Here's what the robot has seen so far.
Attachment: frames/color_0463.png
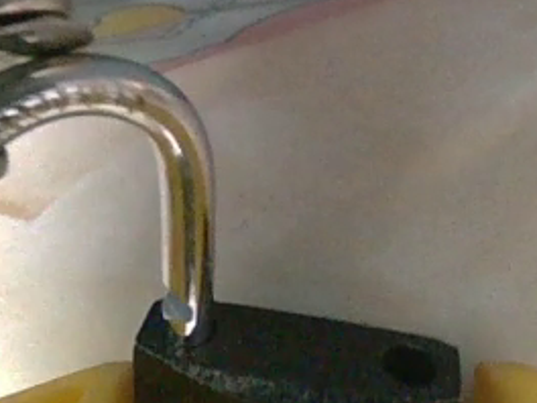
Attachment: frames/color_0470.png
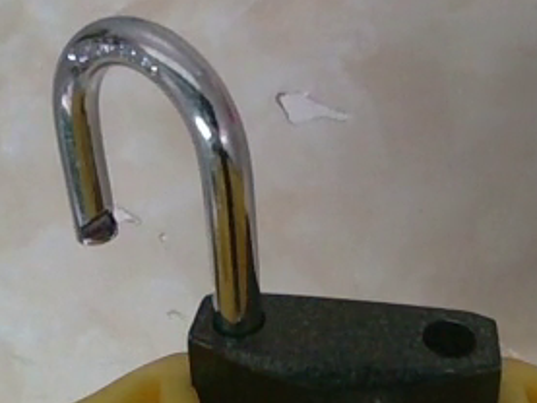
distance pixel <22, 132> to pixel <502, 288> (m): 0.12
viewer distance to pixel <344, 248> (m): 0.17
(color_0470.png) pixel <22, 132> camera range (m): 0.19
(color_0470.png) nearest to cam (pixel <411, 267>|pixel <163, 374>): pixel <163, 374>
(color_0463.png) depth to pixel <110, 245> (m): 0.10
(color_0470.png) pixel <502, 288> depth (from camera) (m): 0.16
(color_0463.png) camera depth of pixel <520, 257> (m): 0.09
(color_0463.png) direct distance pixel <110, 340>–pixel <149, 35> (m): 0.04
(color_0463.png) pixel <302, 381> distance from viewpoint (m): 0.08
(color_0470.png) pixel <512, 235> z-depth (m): 0.15
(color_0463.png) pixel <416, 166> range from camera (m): 0.09
